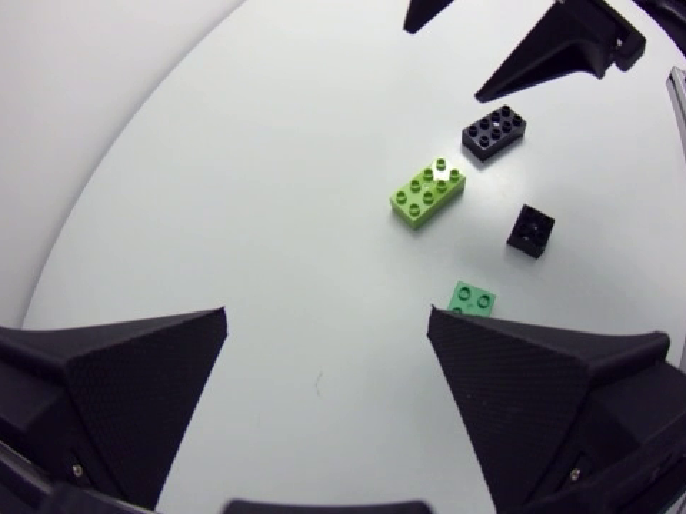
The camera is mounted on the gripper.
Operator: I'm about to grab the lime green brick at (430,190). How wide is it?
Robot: 3.4 centimetres or so.
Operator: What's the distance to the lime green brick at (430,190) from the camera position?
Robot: The depth is 25.8 centimetres.
